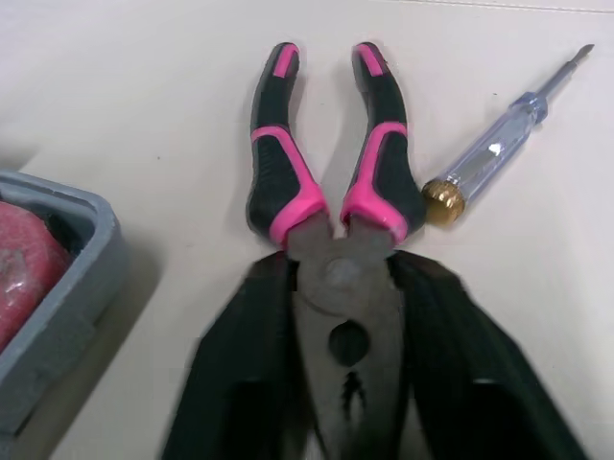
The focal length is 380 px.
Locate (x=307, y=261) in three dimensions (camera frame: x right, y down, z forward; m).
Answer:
(0.000, 0.006, 0.085)

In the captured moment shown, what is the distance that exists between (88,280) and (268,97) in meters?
0.08

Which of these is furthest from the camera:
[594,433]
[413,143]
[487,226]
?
[413,143]

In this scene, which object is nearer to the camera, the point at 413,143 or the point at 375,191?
the point at 375,191

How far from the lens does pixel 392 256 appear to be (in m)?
0.09

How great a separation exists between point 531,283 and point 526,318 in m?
0.01

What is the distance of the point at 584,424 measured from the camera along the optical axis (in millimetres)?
75

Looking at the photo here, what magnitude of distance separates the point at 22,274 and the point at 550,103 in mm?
172

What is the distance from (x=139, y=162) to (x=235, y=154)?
0.03 m

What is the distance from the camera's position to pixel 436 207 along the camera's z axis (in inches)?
4.22

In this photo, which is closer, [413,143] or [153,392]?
[153,392]

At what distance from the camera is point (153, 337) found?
8.9 centimetres

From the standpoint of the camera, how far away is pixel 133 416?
0.259 ft

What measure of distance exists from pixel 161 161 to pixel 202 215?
32 millimetres

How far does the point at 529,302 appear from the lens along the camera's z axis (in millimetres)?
91

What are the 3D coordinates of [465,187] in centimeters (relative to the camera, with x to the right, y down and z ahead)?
(4.8, -1.4, 11.0)

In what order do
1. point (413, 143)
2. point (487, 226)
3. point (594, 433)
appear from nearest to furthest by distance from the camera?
point (594, 433) → point (487, 226) → point (413, 143)

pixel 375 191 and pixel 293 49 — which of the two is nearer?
pixel 375 191

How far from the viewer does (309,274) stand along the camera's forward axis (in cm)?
8.2

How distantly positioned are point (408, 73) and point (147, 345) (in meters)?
0.14

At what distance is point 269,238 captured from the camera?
100 millimetres

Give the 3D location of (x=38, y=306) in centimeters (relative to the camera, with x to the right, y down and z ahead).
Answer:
(-5.9, 1.6, 8.1)

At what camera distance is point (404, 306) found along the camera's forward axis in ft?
0.25
